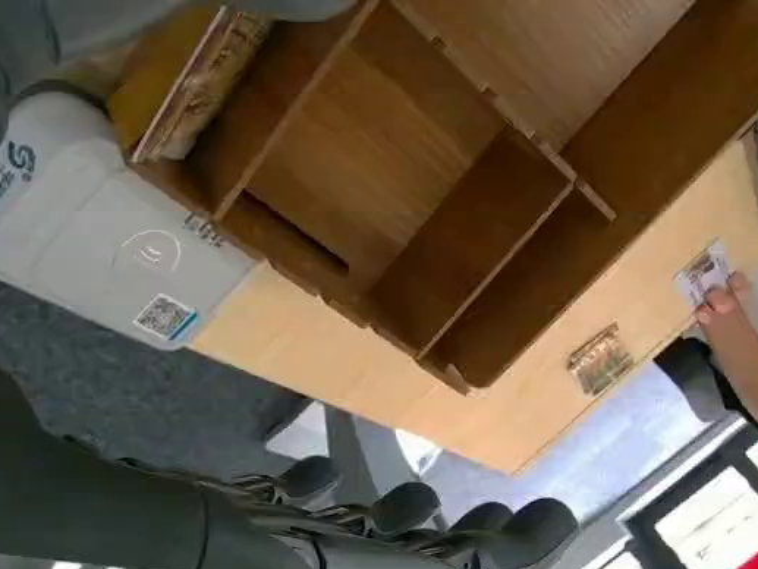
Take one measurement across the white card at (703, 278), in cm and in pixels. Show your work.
True size ≈ 5.0 cm
Endpoints: (684, 296), (727, 258)
Size in the image = √((727 - 684)² + (296 - 258)²) = 57 px
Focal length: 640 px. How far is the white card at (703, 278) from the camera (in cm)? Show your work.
Depth = focal length × true size / size in the image = 640 × 5.0 / 57 = 56.1 cm
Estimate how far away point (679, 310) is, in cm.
61.6
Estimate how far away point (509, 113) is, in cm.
23.2
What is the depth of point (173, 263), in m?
0.300
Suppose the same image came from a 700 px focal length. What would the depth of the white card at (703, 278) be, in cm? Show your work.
Depth = focal length × true size / size in the image = 700 × 5.0 / 57 = 61.4 cm
